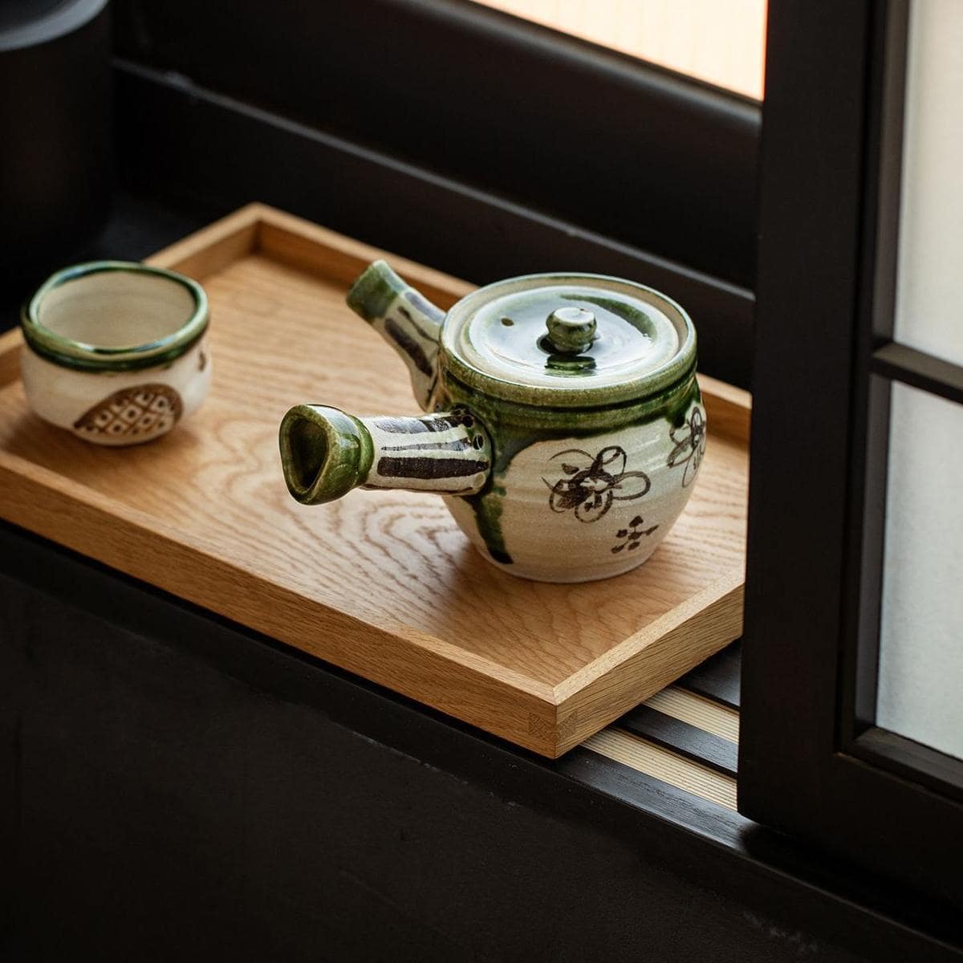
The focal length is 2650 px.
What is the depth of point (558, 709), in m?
0.950
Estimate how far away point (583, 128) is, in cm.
126.6
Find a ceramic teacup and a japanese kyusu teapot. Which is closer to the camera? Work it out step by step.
Ceramic teacup: at (116, 351), depth ≈ 109.0 cm
Japanese kyusu teapot: at (526, 420), depth ≈ 97.0 cm
Comparison: 97.0 < 109.0
Answer: japanese kyusu teapot
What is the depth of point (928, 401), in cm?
83.9
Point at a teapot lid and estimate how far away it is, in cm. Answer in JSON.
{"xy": [568, 341], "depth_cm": 99.1}
